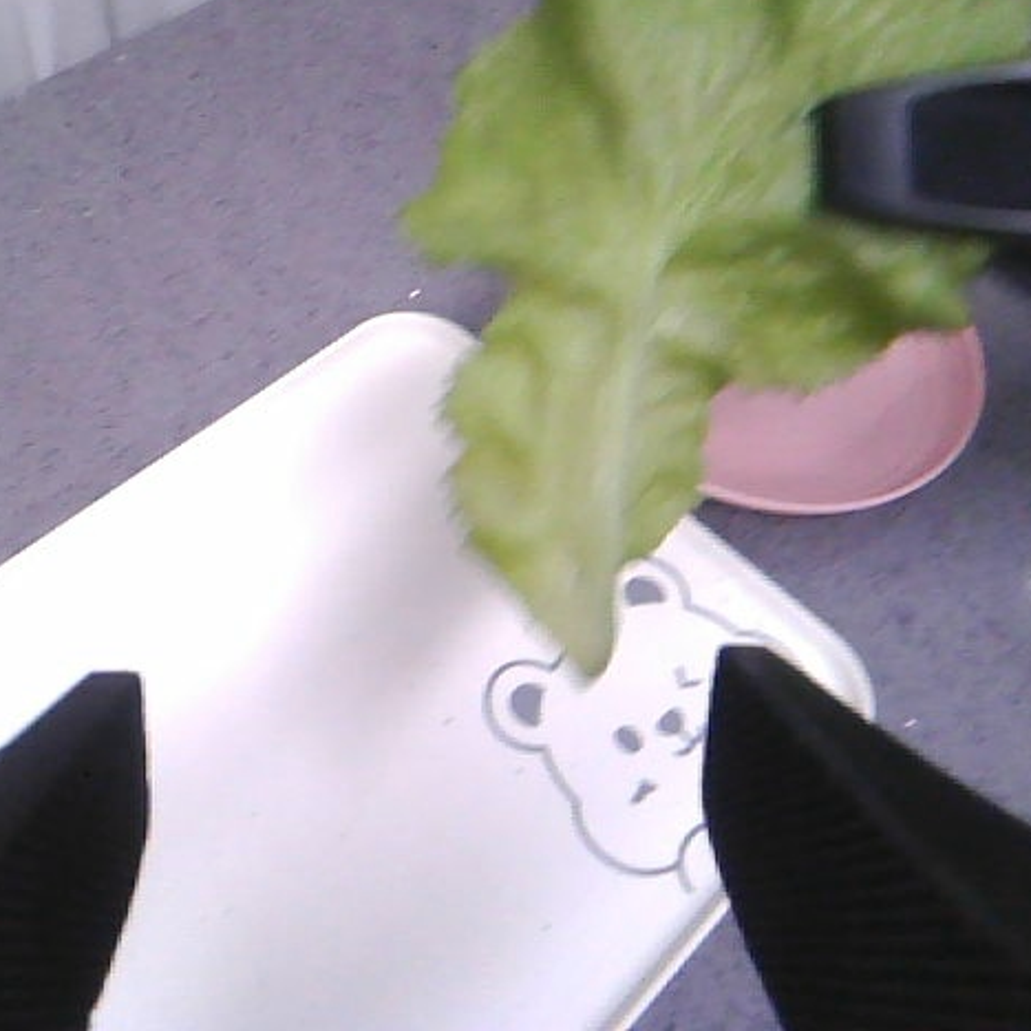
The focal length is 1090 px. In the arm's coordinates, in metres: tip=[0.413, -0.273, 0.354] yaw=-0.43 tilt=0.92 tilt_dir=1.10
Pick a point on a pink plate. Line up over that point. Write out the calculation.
Pink plate: pixel (846, 447)
Going straight down, the gripper lands at: (351, 987)
Error right in the image ≈ 0.215 m
Error up in the image ≈ 0.219 m
Image right, in the arm's axes = (cos(yaw), sin(yaw)) = (cos(-0.43), sin(-0.43)) = (0.909, -0.417)
Image up, in the arm's axes = (-sin(yaw), cos(yaw)) = (0.417, 0.909)
Move = error right * image right + error up * image up = 0.215 * (0.909, -0.417) + 0.219 * (0.417, 0.909) = (0.287, 0.109) m
New position = tip + move = (0.413, -0.273) + (0.287, 0.109) = (0.700, -0.164) m
Length of the move = sqrt(0.287^2 + 0.109^2) = 0.307 m
Lined up to begin with (within 0.02 m)? 0.307 >= 0.02, so no
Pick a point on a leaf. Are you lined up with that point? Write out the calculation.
Leaf: pixel (625, 171)
Going straight down, the gripper lands at: (351, 987)
Error right in the image ≈ 0.043 m
Error up in the image ≈ 0.120 m
Image right, in the arm's axes = (cos(yaw), sin(yaw)) = (cos(-0.43), sin(-0.43)) = (0.909, -0.417)
Image up, in the arm's axes = (-sin(yaw), cos(yaw)) = (0.417, 0.909)
Move = error right * image right + error up * image up = 0.043 * (0.909, -0.417) + 0.120 * (0.417, 0.909) = (0.089, 0.091) m
New position = tip + move = (0.413, -0.273) + (0.089, 0.091) = (0.502, -0.182) m
Length of the move = sqrt(0.089^2 + 0.091^2) = 0.127 m
Lined up (within 0.02 m)? 0.127 >= 0.02, so no
